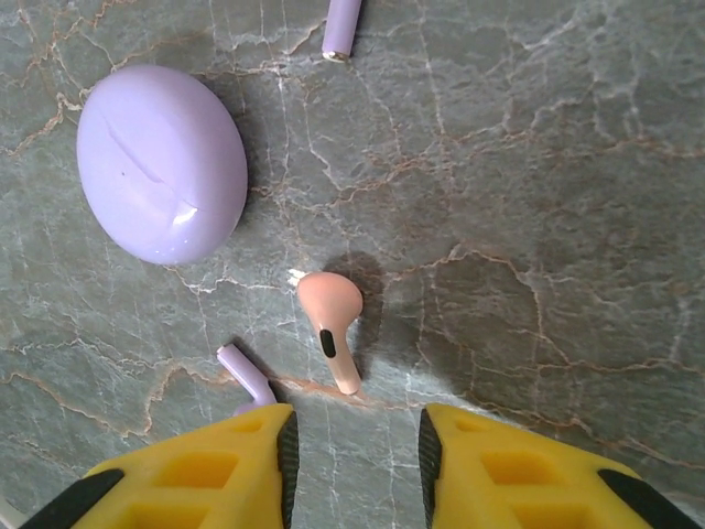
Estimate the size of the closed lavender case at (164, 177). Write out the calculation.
True span: about 4.8 cm
Edges: (146, 65), (179, 263)
Apparent span = sqrt((179 - 146)^2 + (263 - 65)^2) = 201 px
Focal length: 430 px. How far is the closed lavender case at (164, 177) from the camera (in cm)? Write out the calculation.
Distance from the camera = focal length * true span / apparent span = 430 * 4.8 / 201 = 10.3 cm
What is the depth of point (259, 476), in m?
0.063
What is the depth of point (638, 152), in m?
0.074
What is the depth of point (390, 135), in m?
0.093
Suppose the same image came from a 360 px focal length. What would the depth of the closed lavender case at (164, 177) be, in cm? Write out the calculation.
Distance from the camera = focal length * true span / apparent span = 360 * 4.8 / 201 = 8.6 cm
